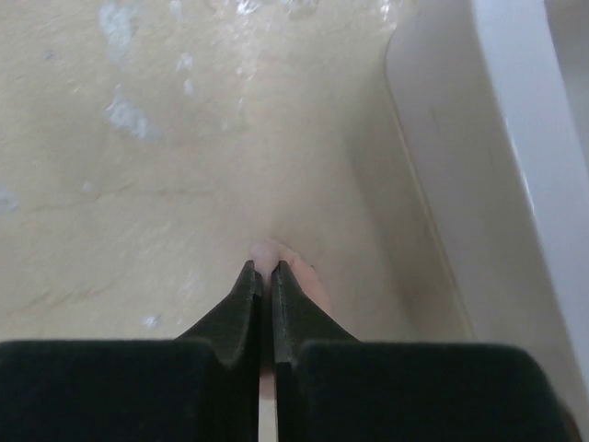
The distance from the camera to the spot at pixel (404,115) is 157 mm.
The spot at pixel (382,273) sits 170 mm from the camera.
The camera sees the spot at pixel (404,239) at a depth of 168 mm.
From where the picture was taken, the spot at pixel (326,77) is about 157 mm away.
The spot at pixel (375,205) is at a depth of 166 mm.
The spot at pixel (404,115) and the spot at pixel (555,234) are 86 mm apart.
